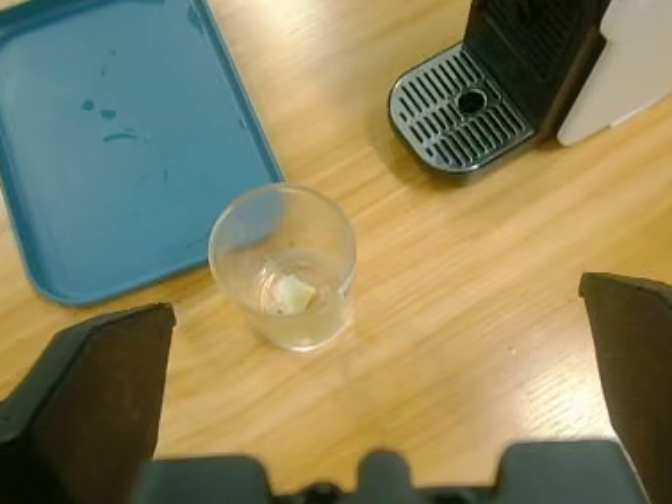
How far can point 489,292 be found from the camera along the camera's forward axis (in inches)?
13.35

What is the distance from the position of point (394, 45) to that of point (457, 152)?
11.2 centimetres

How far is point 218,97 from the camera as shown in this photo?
402 millimetres

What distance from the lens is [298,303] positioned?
34.1cm

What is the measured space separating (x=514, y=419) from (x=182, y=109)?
1.007 feet

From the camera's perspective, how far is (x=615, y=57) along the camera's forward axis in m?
0.296

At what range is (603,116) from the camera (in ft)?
1.184

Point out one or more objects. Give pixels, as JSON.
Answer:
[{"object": "glass", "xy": [284, 264]}]

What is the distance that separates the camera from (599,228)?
13.91 inches

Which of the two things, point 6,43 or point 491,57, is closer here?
point 491,57

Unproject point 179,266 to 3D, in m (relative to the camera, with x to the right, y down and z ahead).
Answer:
(-0.098, 0.010, 0.343)

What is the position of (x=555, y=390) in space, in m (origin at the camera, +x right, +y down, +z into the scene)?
(0.136, 0.085, 0.312)

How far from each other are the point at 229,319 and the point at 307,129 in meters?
0.146

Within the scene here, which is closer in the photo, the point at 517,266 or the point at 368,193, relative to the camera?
the point at 517,266

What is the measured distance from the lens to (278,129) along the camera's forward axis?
0.393m

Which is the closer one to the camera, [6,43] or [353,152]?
[353,152]

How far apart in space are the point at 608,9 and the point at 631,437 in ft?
0.779

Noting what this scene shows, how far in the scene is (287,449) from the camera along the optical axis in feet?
1.004
